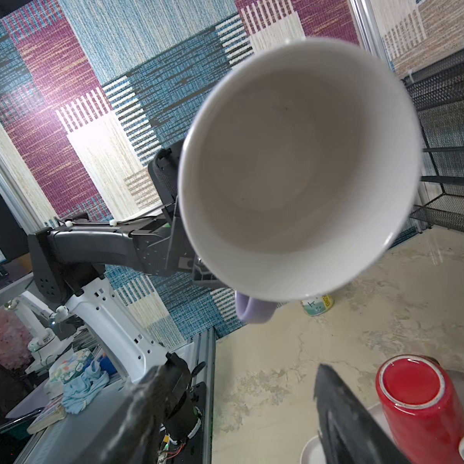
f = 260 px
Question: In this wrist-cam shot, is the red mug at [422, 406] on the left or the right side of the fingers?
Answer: right

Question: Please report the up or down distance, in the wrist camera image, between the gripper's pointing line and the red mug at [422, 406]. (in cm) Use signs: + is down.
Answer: 21

